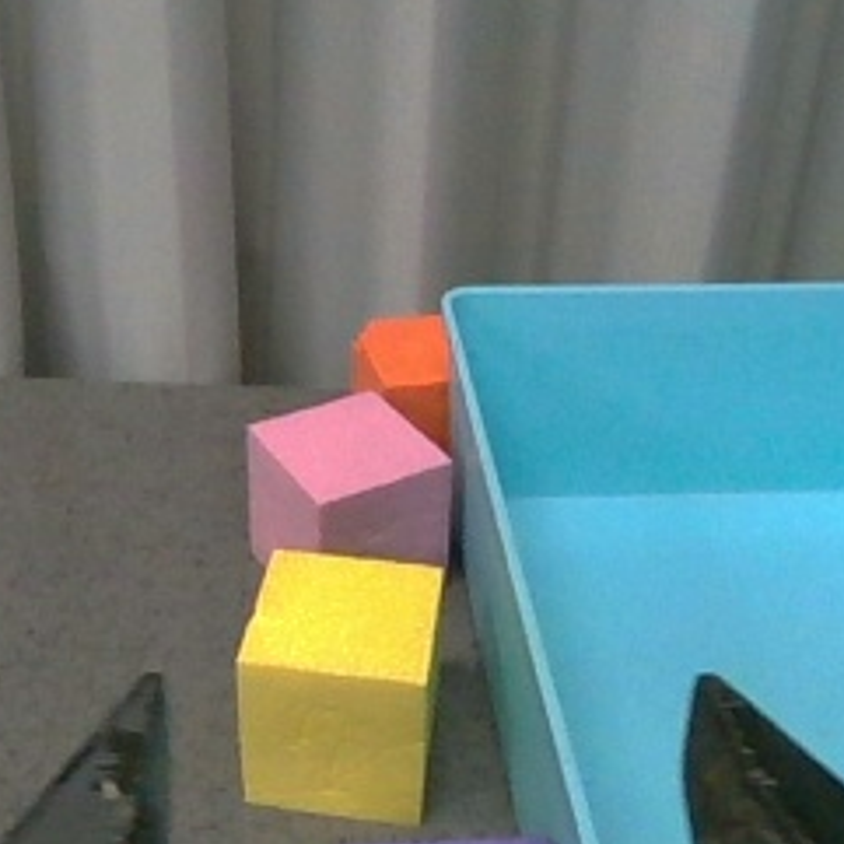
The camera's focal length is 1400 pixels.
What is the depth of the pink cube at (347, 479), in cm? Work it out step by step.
Physical size ≈ 7.8 cm
Opposite edges: (250, 479), (450, 479)
Size in the image = 450 - 250 = 200 px
Distance from the camera = focal length * physical size / size in the image = 1400 * 7.8 / 200 = 54.6 cm
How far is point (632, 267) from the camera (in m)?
0.694
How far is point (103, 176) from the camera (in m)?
0.669
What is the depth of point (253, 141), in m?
0.682
